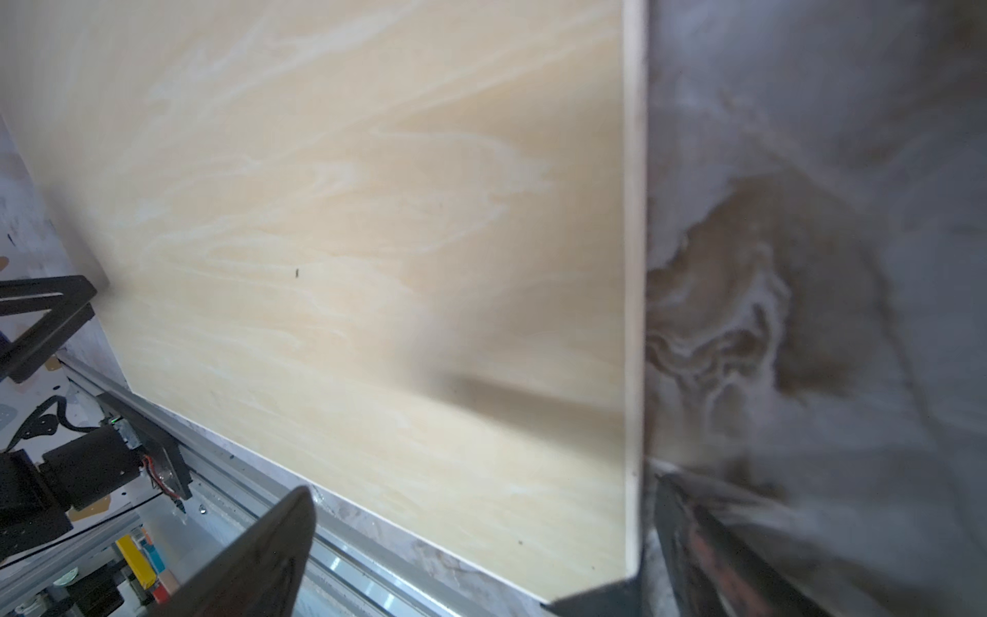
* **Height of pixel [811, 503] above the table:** 0.0 centimetres
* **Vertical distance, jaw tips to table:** 2.4 centimetres
